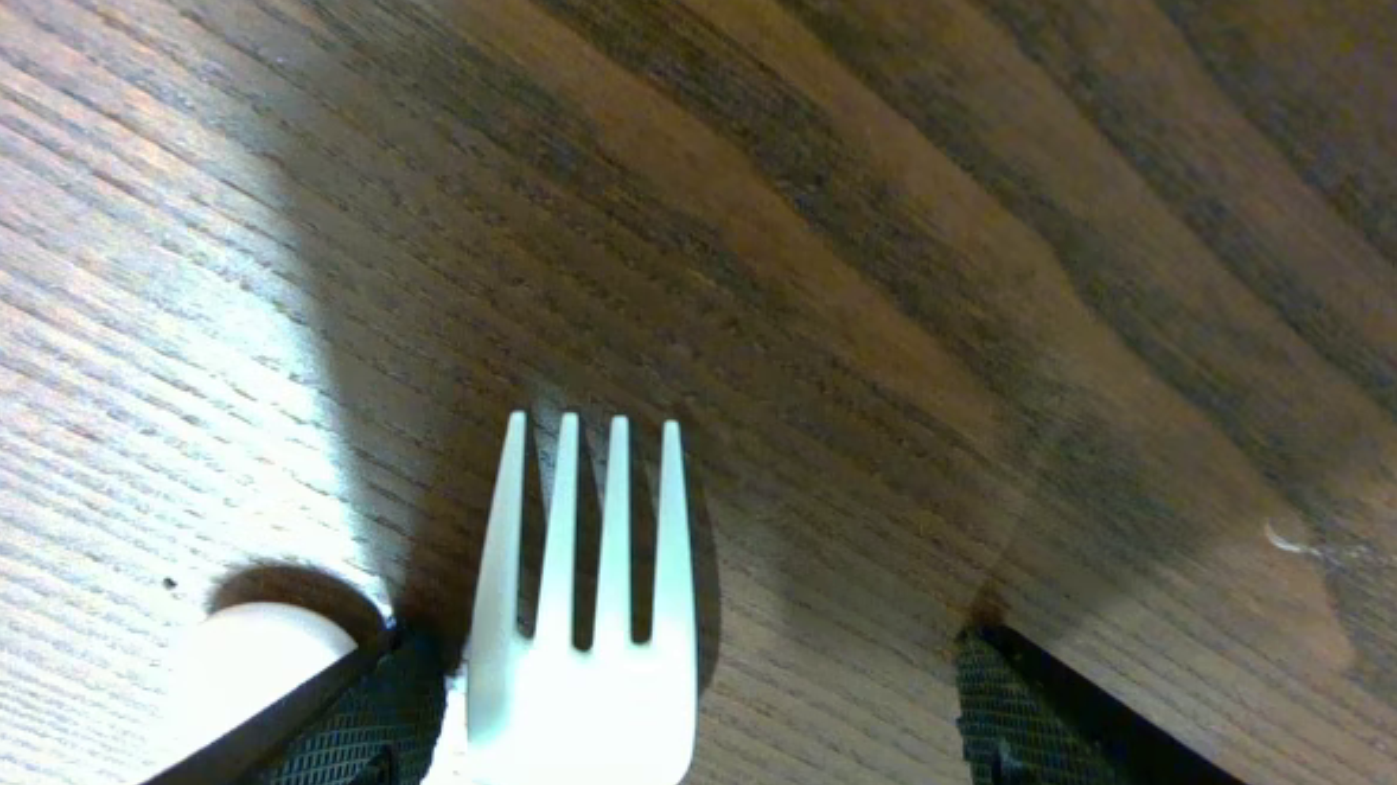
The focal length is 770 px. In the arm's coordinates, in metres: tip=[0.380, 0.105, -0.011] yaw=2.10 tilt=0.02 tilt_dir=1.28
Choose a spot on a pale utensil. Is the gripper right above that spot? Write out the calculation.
Pale utensil: pixel (582, 715)
Where the gripper would land: (679, 666)
Error right in the picture ~ -0.011 m
Error up in the picture ~ 0.002 m
Picture right, in the arm's axes = (cos(yaw), sin(yaw)) = (cos(2.10), sin(2.10)) = (-0.505, 0.863)
Picture up, in the arm's axes = (-sin(yaw), cos(yaw)) = (-0.863, -0.505)
Move = error right * picture right + error up * picture up = -0.011 * (-0.505, 0.863) + 0.002 * (-0.863, -0.505) = (0.004, -0.011) m
Target = tip + move = (0.380, 0.105) + (0.004, -0.011) = (0.384, 0.094) m
Distance to move = sqrt(0.004**2 + (-0.011)**2) = 0.012 m
Lined up (within 0.02 m)? 0.012 < 0.02, so yes
